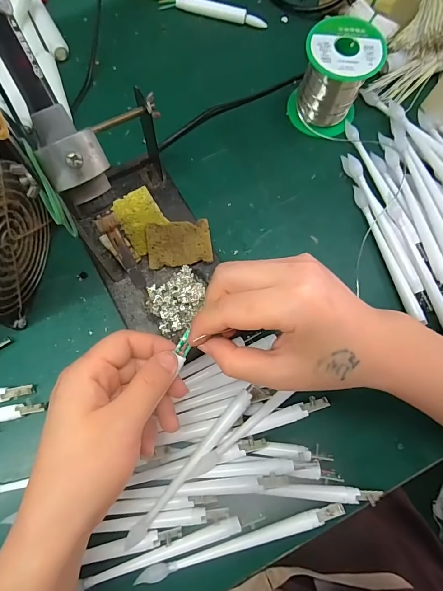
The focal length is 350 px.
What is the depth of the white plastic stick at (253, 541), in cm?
25.7
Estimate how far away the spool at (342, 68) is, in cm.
32.7
